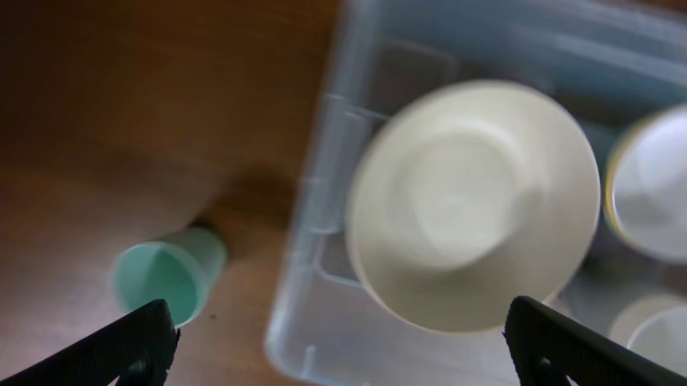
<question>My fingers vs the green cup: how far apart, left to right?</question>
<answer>0.16 m left</answer>
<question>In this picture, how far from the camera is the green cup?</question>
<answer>approximately 0.32 m</answer>
